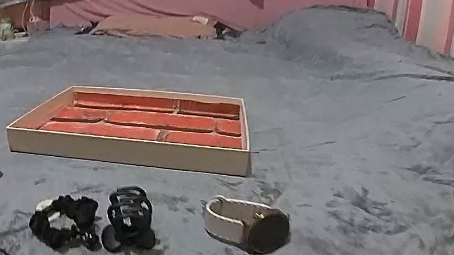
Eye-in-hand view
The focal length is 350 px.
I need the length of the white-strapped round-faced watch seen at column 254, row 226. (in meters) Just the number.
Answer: 0.079
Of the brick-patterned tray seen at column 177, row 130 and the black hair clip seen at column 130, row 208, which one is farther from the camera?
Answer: brick-patterned tray
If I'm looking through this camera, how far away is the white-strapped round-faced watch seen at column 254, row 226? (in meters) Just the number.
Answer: 0.291
